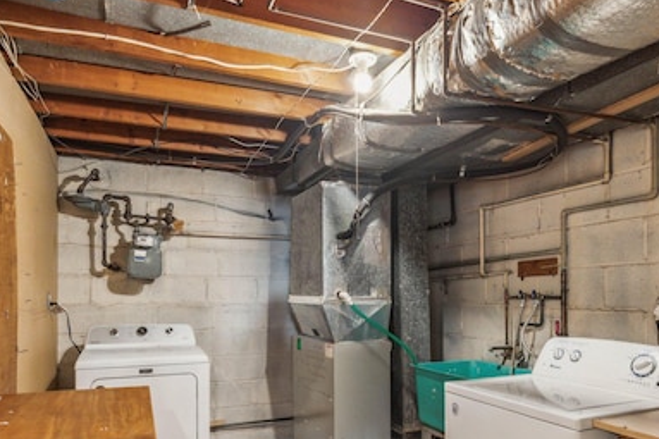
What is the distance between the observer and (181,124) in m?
2.92

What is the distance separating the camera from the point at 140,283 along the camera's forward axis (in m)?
3.58

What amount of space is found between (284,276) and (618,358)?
2.59 metres

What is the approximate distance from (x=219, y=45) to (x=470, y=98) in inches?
43.5

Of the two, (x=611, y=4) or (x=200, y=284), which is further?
(x=200, y=284)

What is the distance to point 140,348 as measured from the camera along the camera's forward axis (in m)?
3.21

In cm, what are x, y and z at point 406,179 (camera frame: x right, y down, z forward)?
(45, -22, 286)

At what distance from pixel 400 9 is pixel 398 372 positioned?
2.01m

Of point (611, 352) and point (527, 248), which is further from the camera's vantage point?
point (527, 248)

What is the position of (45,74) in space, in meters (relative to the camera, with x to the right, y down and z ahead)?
(-1.27, -0.63, 2.30)

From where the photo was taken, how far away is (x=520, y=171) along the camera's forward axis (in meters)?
2.68

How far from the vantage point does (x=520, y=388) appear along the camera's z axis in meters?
1.91

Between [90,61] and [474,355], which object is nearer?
[90,61]

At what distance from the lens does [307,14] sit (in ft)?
5.81

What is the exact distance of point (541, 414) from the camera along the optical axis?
5.09 feet

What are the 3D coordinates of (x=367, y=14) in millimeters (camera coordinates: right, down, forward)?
(136, -717, 1836)

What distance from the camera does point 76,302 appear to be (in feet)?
11.2

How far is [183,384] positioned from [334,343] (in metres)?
0.94

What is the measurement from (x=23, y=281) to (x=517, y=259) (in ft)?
8.22

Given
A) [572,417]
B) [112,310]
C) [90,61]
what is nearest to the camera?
[572,417]

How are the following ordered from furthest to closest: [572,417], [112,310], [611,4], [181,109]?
[112,310] → [181,109] → [572,417] → [611,4]

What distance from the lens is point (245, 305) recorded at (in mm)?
3846

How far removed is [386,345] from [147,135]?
2.02 metres
